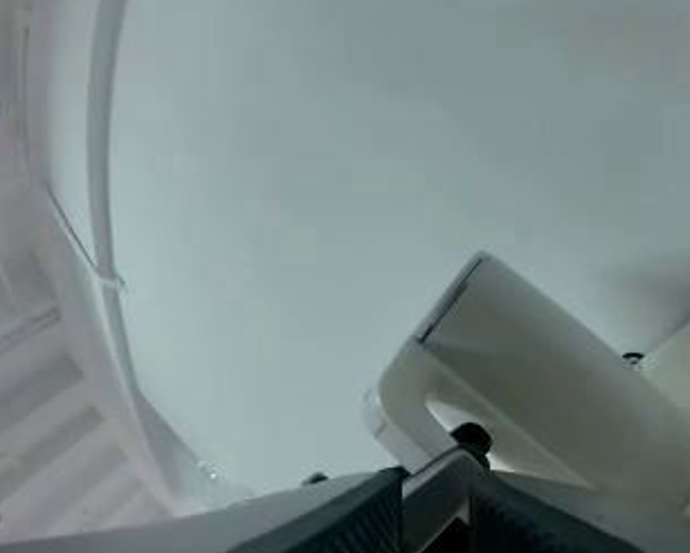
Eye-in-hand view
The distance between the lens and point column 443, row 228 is 15.8 in.
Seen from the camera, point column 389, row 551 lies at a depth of 3.6 in.
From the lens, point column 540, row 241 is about 13.1 in away.
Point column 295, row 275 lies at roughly 23.6 in from the camera.
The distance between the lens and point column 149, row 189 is 32.7 in.
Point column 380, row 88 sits 15.2 in from the camera.
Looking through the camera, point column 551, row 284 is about 13.3 in away.
